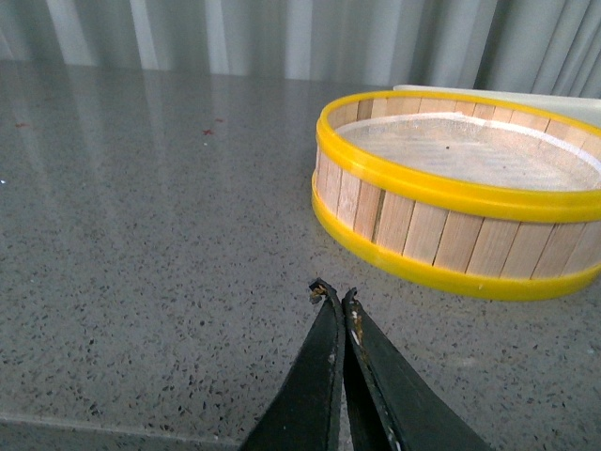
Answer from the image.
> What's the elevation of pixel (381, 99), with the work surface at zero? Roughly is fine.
Its height is 6 centimetres.
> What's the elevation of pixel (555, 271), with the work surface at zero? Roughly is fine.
It's 2 centimetres up.
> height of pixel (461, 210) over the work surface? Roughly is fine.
It's 5 centimetres up.
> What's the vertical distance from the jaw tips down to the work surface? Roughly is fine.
The drop is 7 centimetres.
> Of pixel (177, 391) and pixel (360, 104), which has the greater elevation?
Pixel (360, 104) is higher.
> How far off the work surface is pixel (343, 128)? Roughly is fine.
It's 4 centimetres up.
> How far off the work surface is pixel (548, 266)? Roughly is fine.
It's 2 centimetres up.
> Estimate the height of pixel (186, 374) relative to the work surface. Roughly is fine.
It's 0 centimetres up.
